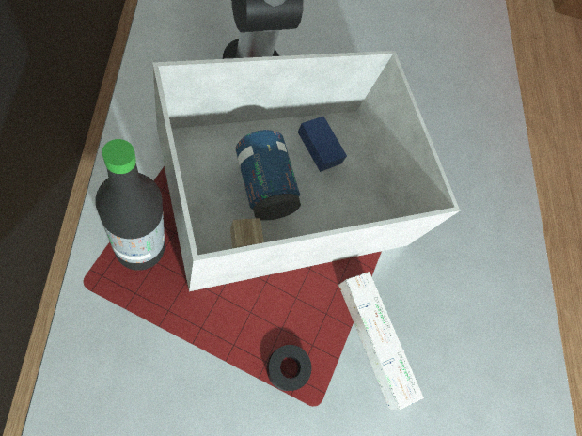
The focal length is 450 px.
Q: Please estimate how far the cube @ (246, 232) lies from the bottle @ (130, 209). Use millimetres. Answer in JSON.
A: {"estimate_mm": 234}
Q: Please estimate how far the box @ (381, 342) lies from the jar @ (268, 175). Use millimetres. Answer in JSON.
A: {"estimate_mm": 320}
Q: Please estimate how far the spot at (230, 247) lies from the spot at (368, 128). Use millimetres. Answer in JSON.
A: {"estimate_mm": 364}
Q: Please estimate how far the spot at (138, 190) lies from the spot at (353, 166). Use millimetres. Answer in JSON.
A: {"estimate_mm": 466}
